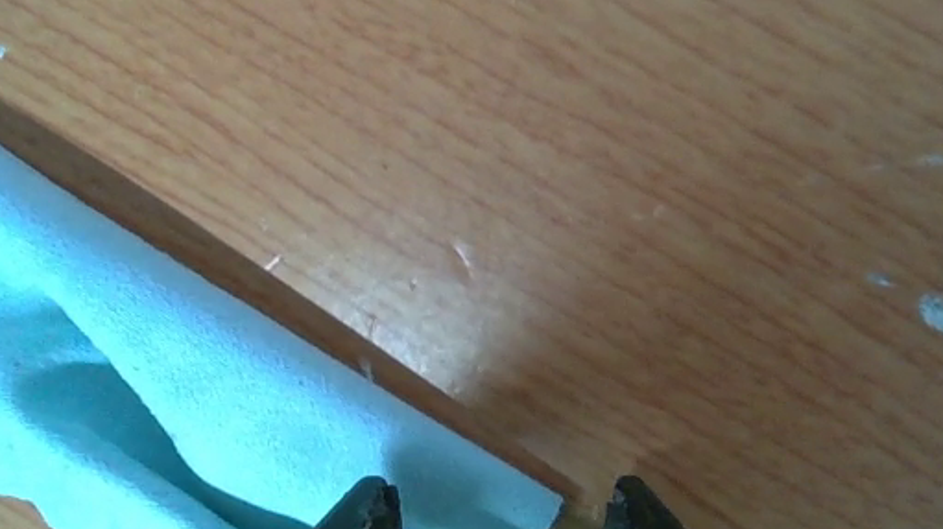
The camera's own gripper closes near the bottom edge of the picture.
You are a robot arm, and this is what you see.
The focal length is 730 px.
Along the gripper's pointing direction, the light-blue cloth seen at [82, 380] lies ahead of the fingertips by 0.7 inches.
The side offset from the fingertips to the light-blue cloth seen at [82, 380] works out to 2.5 inches to the left.
